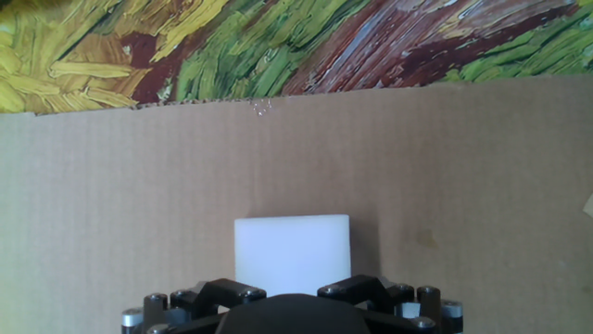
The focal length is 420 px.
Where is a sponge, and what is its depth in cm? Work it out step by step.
Pixel: (292, 246)
Opposite edges: (234, 257), (349, 253)
Size in pixels = √((349 - 234)² + (257 - 253)²) = 115 px
Real size ≈ 6.7 cm
Depth = focal length · real size / size in pixels = 420 · 6.7 / 115 = 24.5 cm
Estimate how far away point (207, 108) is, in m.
0.289
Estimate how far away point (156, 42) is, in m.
0.297
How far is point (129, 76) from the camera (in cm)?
29.5
